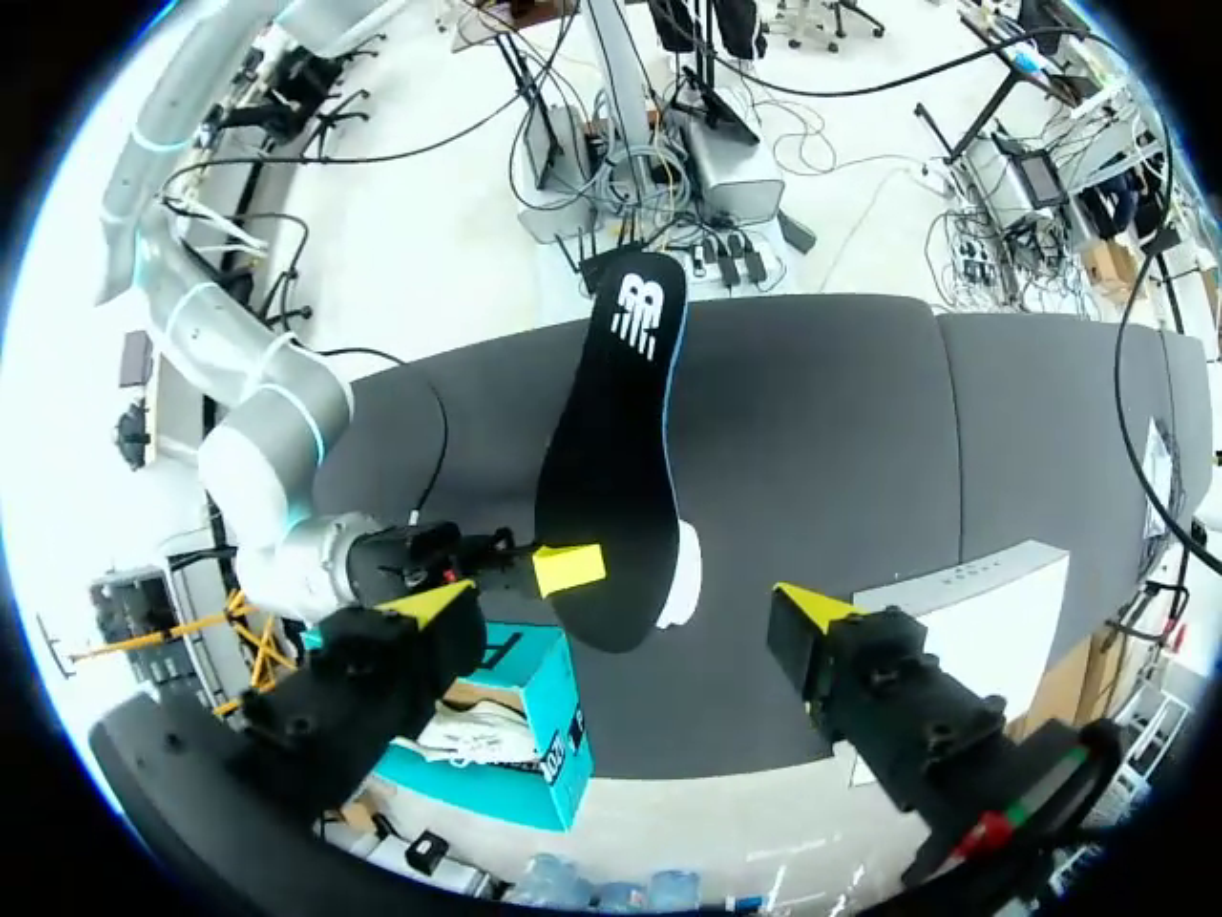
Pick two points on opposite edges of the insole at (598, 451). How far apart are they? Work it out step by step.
Actual span ≈ 6.9 cm
Endpoints: (549, 449), (665, 454)
Apparent span = √((665 − 549)² + (454 − 449)²) = 116 px
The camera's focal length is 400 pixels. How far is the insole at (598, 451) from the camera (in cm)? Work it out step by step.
Depth = focal length × actual span / apparent span = 400 × 6.9 / 116 = 23.8 cm
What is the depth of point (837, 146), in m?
1.095
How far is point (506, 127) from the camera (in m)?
1.369
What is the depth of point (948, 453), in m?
0.418
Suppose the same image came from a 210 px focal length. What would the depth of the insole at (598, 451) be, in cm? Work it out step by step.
Depth = focal length × actual span / apparent span = 210 × 6.9 / 116 = 12.5 cm
